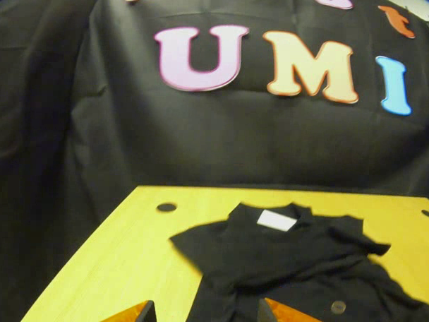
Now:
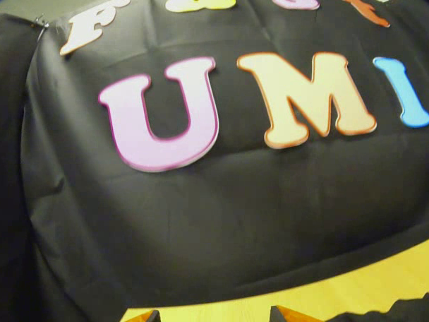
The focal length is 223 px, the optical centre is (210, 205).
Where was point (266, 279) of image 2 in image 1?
[247, 184]
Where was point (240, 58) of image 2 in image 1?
[267, 32]
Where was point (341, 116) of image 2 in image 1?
[329, 86]
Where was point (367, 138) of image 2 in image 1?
[347, 107]
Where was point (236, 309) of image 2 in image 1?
[219, 194]
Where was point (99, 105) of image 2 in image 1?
[154, 41]
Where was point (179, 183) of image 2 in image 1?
[200, 101]
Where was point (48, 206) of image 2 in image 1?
[88, 104]
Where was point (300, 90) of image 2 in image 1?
[304, 62]
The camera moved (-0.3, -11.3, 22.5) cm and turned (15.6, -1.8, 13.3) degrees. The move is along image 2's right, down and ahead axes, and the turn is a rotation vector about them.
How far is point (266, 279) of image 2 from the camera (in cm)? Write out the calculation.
In image 1: (247, 184)
Lens distortion: too large to triangulate
Depth by eye ≈ 48.8 cm
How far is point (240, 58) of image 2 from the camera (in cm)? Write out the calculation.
In image 1: (267, 32)
Lens distortion: too large to triangulate
Depth by eye ≈ 41.6 cm
